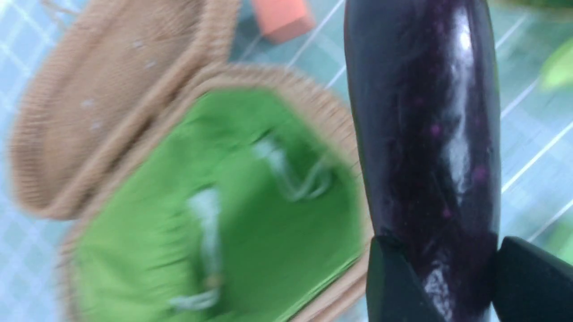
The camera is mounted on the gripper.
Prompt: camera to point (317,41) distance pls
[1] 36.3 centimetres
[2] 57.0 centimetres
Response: [1] 36.3 centimetres

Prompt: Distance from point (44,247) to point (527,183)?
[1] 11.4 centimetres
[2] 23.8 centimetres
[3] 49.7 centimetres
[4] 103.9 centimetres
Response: [3] 49.7 centimetres

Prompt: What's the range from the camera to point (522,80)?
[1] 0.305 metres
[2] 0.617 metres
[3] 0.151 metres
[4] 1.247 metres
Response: [1] 0.305 metres

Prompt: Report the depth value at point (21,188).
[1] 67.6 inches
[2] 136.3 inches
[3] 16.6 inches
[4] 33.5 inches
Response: [3] 16.6 inches

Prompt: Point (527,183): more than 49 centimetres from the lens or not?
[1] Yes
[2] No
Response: [2] No

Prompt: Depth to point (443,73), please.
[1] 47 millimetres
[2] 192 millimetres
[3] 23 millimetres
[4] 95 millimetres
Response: [4] 95 millimetres

